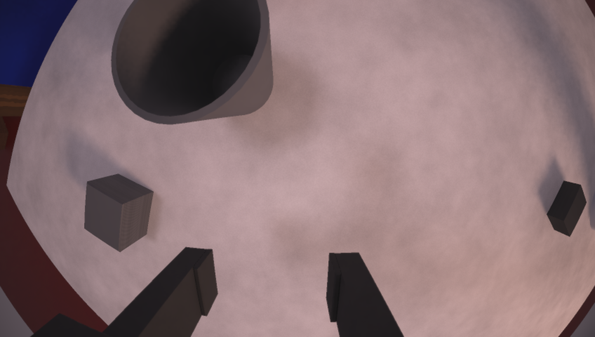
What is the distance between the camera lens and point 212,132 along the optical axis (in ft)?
0.594

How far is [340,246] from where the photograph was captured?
190mm

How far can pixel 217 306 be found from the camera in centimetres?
20.2

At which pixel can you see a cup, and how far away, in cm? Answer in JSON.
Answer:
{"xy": [193, 59], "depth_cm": 13.8}

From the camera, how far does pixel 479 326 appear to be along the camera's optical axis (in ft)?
0.662

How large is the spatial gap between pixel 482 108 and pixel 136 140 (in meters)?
0.297

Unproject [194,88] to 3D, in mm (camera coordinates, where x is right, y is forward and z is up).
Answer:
(-65, 146, 51)

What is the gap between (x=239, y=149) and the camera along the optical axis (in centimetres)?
18.2

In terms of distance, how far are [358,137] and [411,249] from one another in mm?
105

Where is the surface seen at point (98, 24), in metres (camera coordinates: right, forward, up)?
(-0.202, 0.169, 0.145)

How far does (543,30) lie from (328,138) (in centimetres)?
29.1

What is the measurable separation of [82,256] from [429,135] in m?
0.374

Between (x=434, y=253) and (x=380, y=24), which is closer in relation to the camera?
(x=380, y=24)

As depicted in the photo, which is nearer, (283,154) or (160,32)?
(160,32)

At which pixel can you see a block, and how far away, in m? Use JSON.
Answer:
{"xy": [567, 208], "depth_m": 0.157}

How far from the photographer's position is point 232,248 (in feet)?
0.633

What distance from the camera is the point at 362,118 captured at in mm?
177

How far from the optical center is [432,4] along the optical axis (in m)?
0.162

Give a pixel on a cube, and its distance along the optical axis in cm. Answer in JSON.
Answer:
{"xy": [117, 210], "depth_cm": 14.7}
